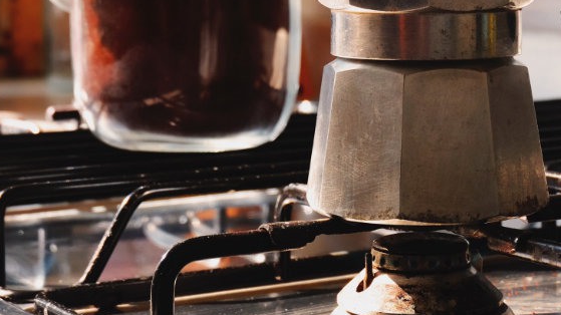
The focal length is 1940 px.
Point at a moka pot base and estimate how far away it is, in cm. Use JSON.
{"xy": [427, 143], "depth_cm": 68.2}
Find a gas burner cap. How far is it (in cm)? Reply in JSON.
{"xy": [422, 282], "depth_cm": 66.8}
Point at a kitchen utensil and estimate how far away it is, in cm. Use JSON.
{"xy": [442, 10], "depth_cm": 67.7}
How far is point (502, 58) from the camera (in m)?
0.696
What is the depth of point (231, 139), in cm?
92.2
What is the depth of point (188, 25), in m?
0.911
